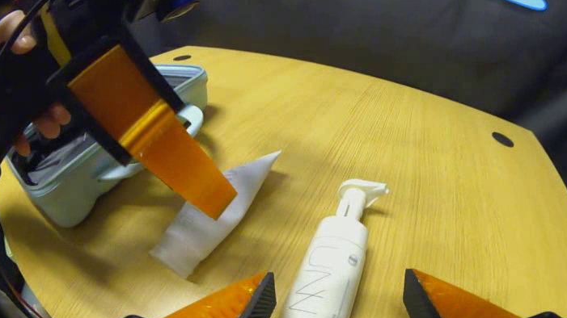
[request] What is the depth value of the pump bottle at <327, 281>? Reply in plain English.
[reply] I'd estimate 14.6 centimeters.
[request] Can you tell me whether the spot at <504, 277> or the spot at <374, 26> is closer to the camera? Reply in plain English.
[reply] It's the spot at <504, 277>.
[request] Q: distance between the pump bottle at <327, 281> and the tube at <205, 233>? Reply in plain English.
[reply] Around 10.8 centimeters.
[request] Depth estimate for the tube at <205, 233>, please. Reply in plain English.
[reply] 19.8 centimeters or so.
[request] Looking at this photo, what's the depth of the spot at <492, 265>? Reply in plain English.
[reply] About 17.5 centimeters.
